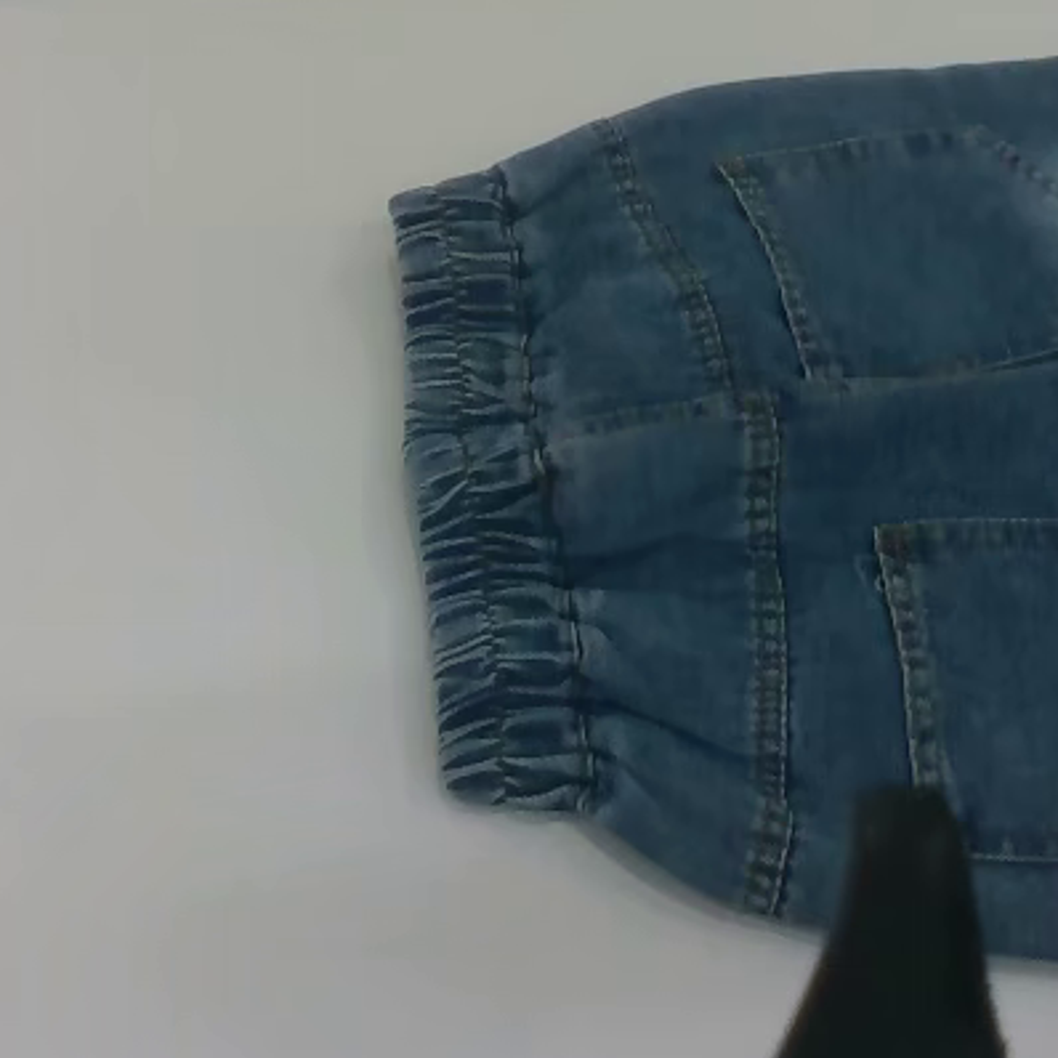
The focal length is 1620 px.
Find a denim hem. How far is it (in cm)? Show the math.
Pixel: (503, 628)
Edges: (413, 506), (547, 489)
Size in the image = sqrt((547 - 413)^2 + (506 - 489)^2) = 135 px
Physical size ≈ 4.1 cm
Distance from the camera = focal length * physical size / size in the image = 1620 * 4.1 / 135 = 49.2 cm
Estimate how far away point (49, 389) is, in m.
0.53
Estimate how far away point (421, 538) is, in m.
0.49
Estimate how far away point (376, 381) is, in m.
0.54
